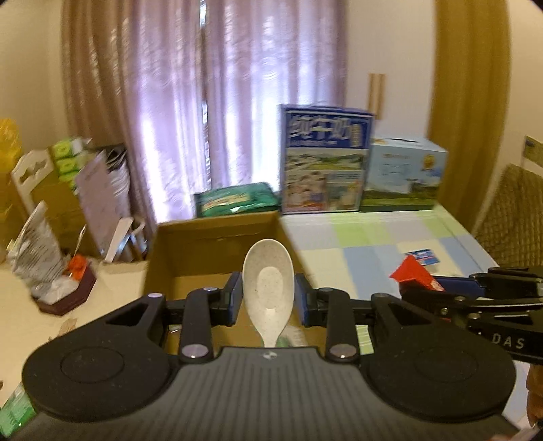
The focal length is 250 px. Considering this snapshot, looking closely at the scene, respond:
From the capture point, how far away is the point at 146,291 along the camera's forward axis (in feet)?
0.945

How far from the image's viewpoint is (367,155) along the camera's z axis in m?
0.603

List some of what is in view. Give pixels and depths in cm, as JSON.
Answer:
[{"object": "cardboard box", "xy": [217, 233], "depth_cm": 43.4}]

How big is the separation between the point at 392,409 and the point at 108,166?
146.7cm

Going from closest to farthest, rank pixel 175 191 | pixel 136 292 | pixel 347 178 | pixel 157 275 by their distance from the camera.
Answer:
1. pixel 157 275
2. pixel 347 178
3. pixel 136 292
4. pixel 175 191

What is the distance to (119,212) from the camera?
1.299m

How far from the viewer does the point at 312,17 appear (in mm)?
1125

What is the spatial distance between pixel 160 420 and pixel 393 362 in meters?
0.056

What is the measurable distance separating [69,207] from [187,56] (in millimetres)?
1020

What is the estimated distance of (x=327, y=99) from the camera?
139.1 cm

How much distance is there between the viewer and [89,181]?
0.900 m

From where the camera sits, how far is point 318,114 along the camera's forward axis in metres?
0.540

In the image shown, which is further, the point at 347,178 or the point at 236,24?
the point at 236,24

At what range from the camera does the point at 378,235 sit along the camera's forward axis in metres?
0.600

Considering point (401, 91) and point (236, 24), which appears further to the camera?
point (236, 24)

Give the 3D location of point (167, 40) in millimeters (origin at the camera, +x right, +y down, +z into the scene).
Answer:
(-587, -1014, 1113)

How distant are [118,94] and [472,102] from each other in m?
1.792

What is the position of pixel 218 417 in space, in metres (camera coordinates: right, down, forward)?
(-0.010, 0.040, 0.038)
